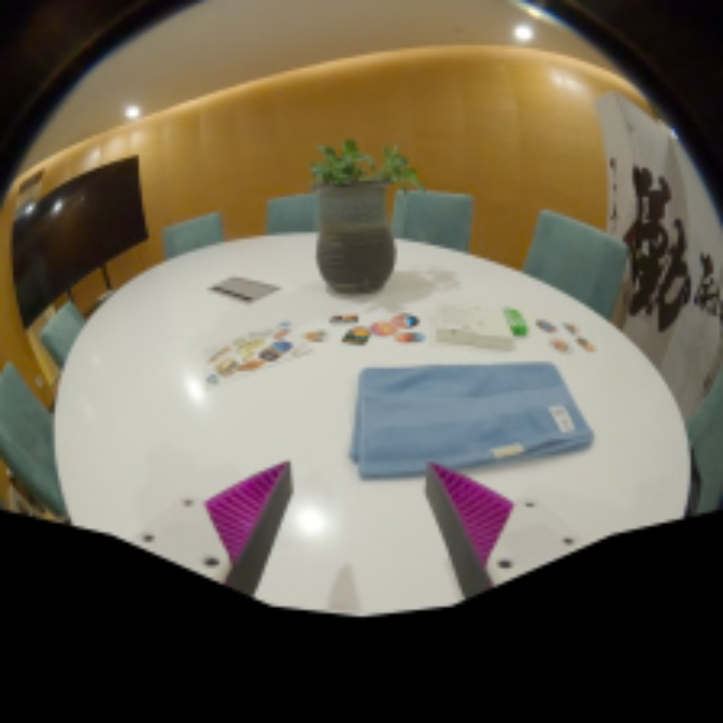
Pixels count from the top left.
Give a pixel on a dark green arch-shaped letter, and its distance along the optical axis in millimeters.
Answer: no dark green arch-shaped letter in this image
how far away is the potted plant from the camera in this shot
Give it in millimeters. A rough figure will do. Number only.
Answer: 573
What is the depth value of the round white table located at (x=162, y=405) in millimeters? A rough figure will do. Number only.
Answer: 413
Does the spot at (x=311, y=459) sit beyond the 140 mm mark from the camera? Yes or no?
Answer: yes
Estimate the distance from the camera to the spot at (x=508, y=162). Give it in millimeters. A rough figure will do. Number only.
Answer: 1739
